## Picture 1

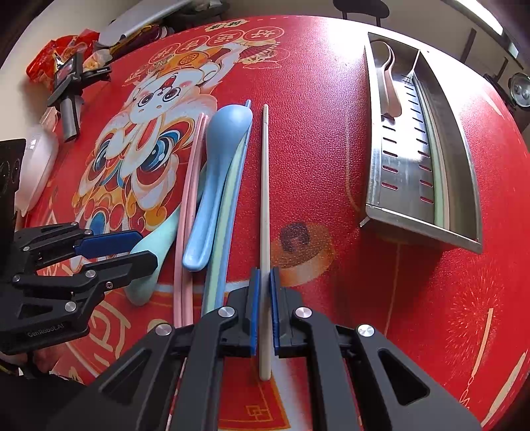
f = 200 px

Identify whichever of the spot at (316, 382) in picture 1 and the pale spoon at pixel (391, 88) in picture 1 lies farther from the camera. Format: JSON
{"answer": "pale spoon at pixel (391, 88) in picture 1"}
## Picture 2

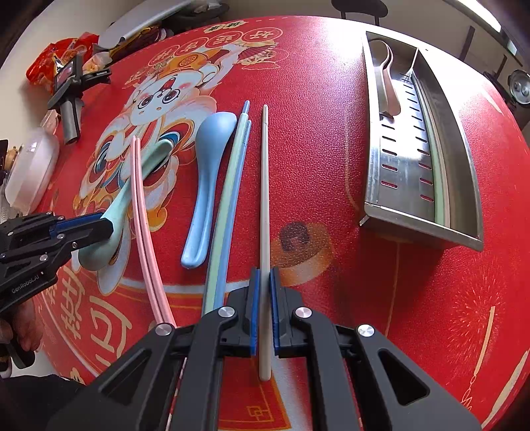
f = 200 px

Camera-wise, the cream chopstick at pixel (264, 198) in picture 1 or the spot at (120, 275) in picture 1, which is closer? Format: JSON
{"answer": "spot at (120, 275) in picture 1"}
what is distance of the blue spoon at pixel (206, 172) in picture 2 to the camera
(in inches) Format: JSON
{"answer_in": 6.0}
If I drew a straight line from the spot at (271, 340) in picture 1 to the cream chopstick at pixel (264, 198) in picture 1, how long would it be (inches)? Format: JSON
{"answer_in": 3.9}
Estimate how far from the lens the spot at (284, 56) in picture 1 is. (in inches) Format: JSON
{"answer_in": 8.2}
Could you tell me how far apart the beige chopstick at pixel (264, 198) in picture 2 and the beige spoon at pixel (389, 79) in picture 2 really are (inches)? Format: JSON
{"answer_in": 7.5}
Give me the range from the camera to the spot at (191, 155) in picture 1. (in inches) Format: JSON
{"answer_in": 6.4}
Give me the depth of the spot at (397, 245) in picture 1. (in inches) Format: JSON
{"answer_in": 4.9}
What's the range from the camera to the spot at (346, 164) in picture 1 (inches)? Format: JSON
{"answer_in": 5.8}
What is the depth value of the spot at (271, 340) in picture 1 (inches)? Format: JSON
{"answer_in": 4.6}
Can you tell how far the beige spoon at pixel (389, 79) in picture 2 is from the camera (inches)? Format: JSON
{"answer_in": 5.8}
